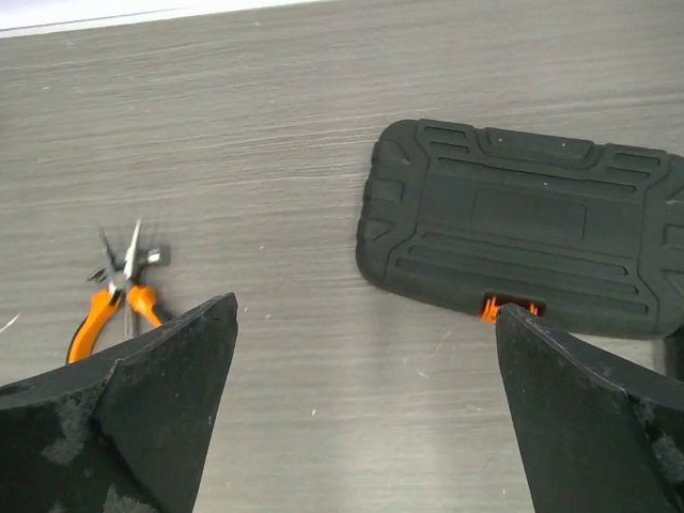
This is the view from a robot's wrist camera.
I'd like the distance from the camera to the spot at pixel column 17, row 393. Approx. 0.076 meters
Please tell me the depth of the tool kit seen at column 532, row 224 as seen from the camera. Approx. 0.330 meters
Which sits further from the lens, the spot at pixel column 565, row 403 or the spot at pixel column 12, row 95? The spot at pixel column 12, row 95
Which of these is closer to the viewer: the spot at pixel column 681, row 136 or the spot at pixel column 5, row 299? The spot at pixel column 681, row 136
